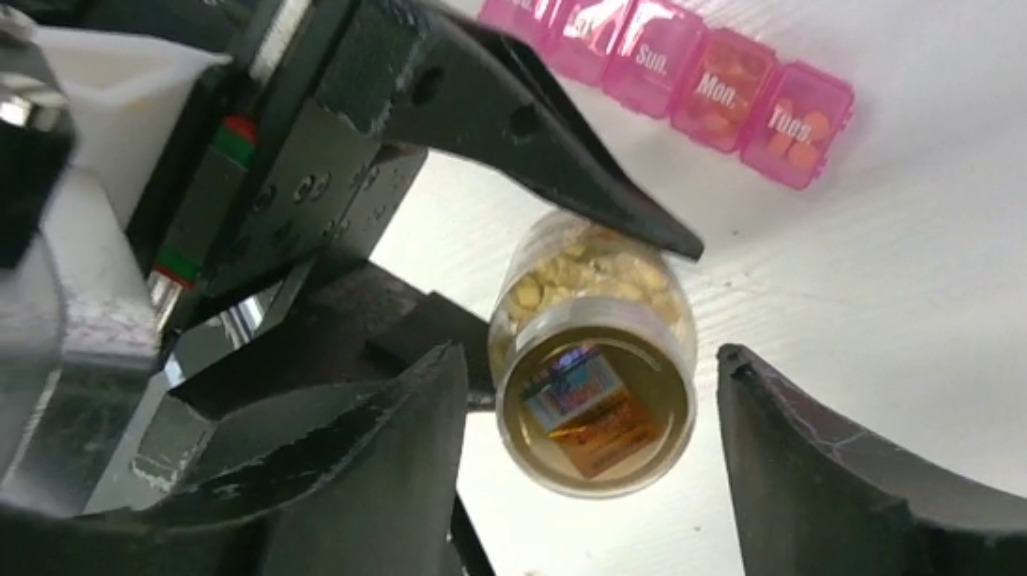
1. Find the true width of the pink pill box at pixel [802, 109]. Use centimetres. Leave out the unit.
2.8
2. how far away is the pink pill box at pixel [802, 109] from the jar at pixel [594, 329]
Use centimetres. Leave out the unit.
14.9
